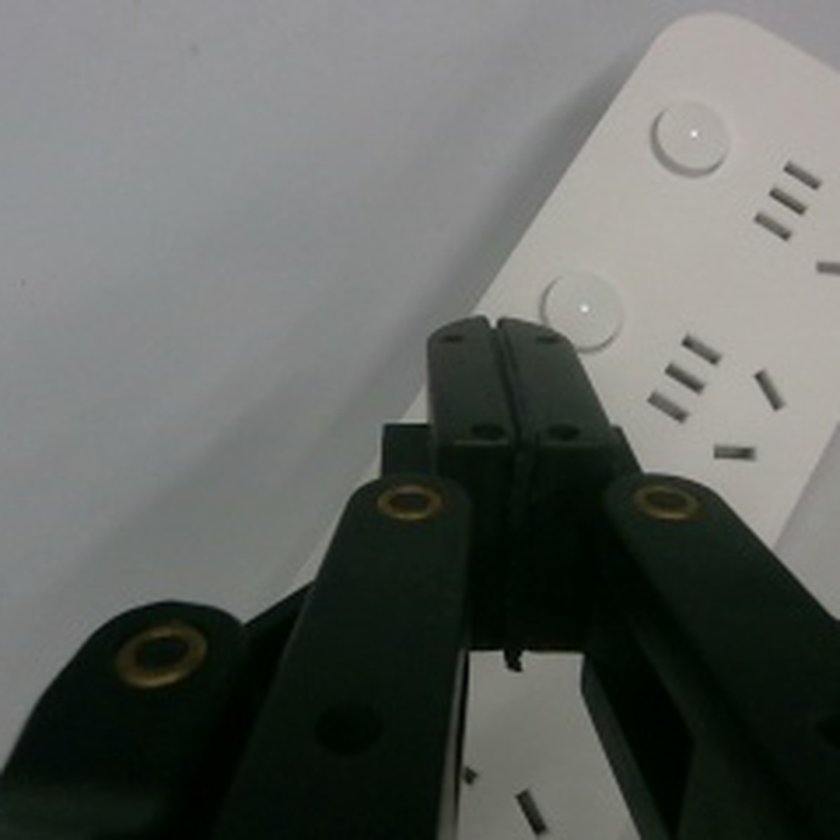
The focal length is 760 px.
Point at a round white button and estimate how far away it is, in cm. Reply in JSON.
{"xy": [691, 134], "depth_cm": 14.7}
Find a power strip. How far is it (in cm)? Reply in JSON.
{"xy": [715, 257], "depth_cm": 14.5}
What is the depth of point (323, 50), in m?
0.182
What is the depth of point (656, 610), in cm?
6.5
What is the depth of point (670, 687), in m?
0.063
